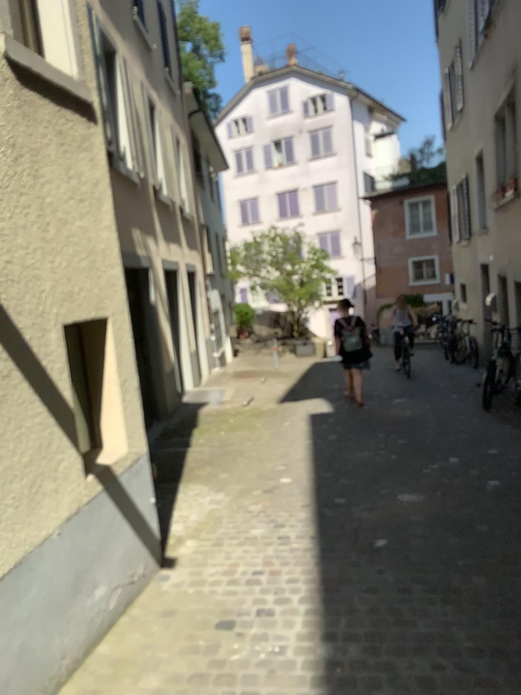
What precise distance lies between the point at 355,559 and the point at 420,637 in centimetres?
81

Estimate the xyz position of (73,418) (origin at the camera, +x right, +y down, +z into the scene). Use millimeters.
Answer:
(-868, 335, 2615)

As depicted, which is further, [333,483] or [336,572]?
[333,483]

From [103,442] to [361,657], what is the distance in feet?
5.35

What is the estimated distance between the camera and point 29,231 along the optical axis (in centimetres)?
237

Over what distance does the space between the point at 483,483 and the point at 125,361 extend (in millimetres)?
2896

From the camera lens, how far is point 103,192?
307cm

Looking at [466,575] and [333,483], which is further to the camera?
[333,483]

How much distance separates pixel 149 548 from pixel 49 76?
254 centimetres

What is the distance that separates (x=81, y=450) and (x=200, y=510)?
1.84m

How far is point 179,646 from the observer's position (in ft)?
8.26

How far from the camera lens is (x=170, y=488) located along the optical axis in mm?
3695

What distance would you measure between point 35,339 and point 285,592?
5.80 feet

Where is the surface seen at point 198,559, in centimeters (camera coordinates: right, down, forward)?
(-39, 130, 344)

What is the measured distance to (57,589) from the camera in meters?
2.36

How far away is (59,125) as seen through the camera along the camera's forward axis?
2699 mm

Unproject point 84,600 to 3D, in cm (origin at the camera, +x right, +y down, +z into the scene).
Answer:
(-80, 115, 256)

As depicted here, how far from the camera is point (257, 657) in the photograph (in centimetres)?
239

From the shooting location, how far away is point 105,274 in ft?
10.0

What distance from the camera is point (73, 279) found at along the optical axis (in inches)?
107
